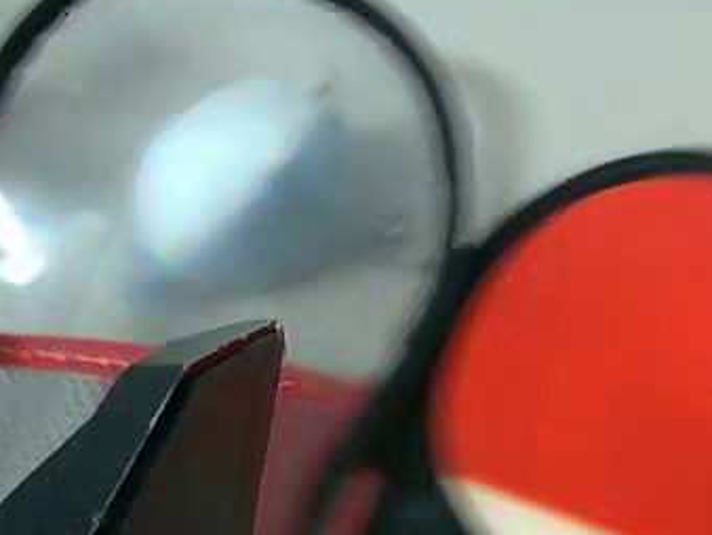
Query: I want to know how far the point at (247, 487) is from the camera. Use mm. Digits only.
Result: 92
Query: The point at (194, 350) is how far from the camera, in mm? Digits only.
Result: 88
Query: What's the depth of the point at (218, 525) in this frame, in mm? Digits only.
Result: 83
